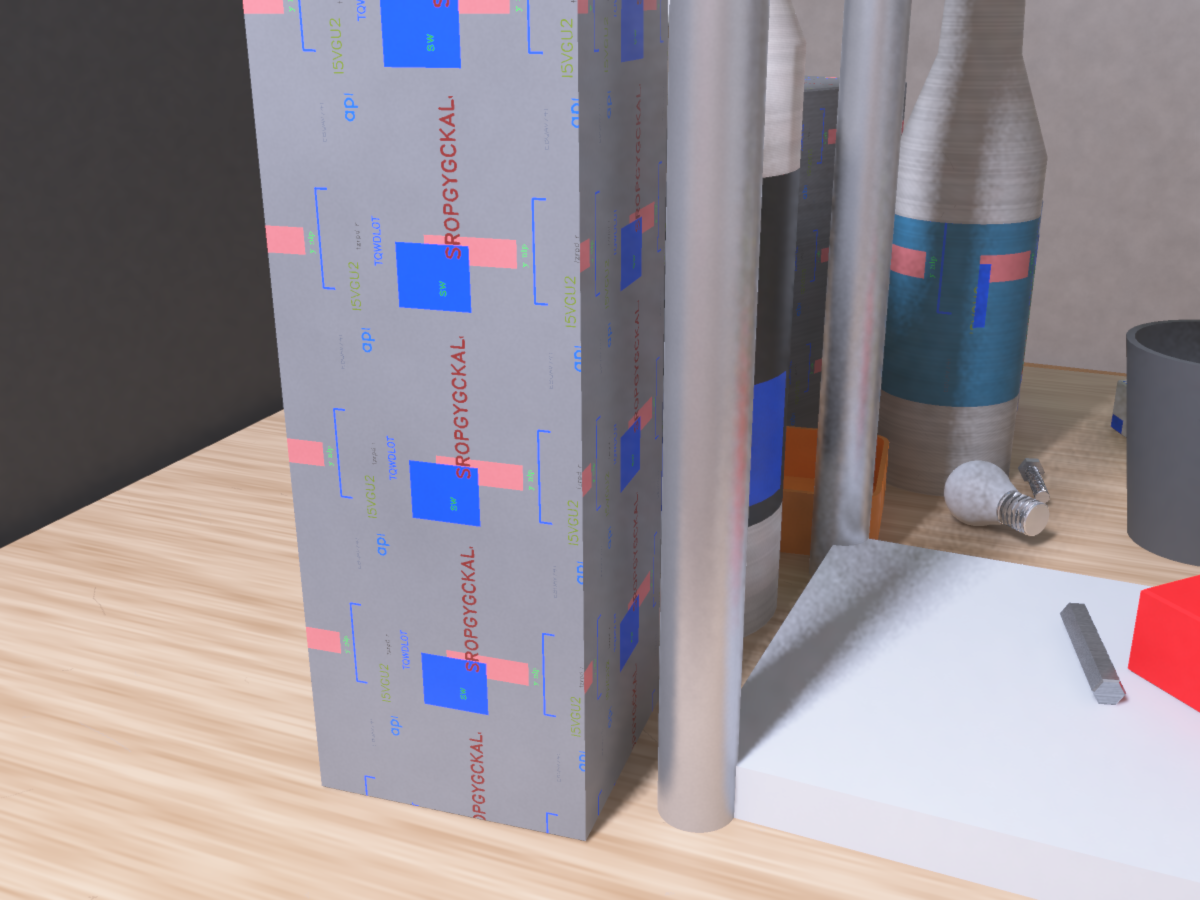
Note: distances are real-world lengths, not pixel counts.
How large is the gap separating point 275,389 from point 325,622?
1.154ft

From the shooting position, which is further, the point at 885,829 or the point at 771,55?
the point at 771,55

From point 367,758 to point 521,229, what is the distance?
14.9 centimetres

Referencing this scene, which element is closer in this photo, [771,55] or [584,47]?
[584,47]

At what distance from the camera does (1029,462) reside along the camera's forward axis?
0.528m

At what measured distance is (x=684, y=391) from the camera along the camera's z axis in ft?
0.888

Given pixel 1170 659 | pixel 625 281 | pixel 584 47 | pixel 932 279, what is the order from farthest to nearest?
pixel 932 279, pixel 1170 659, pixel 625 281, pixel 584 47

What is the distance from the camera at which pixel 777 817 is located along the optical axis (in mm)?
310

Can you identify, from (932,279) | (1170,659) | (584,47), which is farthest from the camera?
(932,279)

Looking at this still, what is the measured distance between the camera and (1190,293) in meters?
3.077

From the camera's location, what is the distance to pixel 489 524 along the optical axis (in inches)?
11.14

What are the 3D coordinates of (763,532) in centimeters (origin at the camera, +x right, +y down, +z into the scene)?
(5.3, 2.7, 39.6)

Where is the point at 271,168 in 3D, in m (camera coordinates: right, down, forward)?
(-0.073, -0.062, 0.269)

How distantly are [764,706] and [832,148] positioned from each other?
0.278 meters

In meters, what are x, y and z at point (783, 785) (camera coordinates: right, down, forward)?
(0.046, 0.084, 0.306)

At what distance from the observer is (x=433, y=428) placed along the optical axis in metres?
0.279

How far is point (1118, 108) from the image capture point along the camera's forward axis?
301.1 cm

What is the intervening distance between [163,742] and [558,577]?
0.143 metres

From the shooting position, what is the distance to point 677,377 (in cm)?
27.1

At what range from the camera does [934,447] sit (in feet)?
1.671

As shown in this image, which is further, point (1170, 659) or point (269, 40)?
point (1170, 659)

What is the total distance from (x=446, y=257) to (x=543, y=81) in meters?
0.044

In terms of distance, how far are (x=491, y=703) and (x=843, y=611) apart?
13.6 cm
